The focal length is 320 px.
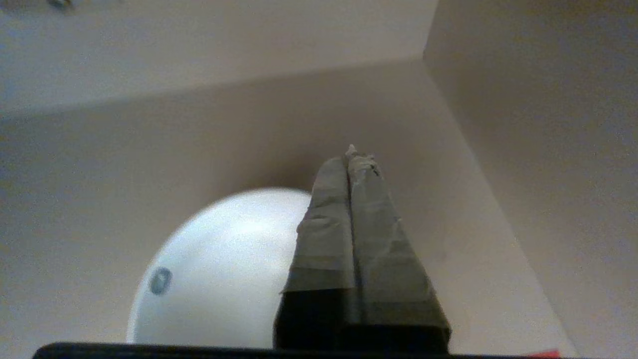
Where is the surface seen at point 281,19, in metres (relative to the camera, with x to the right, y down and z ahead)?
(-0.034, -0.137, 0.270)

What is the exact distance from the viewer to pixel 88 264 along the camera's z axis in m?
0.222

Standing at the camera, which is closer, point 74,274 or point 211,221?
point 211,221

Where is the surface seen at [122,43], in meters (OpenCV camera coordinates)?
(-0.164, -0.113, 0.261)

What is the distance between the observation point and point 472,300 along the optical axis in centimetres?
19.9

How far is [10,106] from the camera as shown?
0.951 feet

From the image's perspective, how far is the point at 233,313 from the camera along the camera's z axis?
7.34 inches

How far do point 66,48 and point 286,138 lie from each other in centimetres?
19.1

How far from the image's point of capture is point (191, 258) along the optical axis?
0.592 ft

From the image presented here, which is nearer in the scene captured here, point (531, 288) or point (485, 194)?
point (531, 288)

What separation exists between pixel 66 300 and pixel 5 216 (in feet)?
0.321

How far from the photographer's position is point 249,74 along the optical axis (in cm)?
30.9

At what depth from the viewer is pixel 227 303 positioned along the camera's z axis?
0.612ft

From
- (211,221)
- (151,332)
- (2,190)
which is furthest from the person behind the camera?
(2,190)

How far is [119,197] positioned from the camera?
25.0cm

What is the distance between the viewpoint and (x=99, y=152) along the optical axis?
0.276m

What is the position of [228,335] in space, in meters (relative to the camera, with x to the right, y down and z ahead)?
(-0.053, 0.088, 0.181)

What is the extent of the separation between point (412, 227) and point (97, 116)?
0.977 feet

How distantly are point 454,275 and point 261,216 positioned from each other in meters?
0.131

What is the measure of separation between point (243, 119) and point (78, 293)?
17.8cm

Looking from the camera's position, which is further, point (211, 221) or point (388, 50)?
point (388, 50)

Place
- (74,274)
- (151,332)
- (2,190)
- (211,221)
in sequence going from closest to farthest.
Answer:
(151,332)
(211,221)
(74,274)
(2,190)

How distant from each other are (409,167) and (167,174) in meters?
0.196
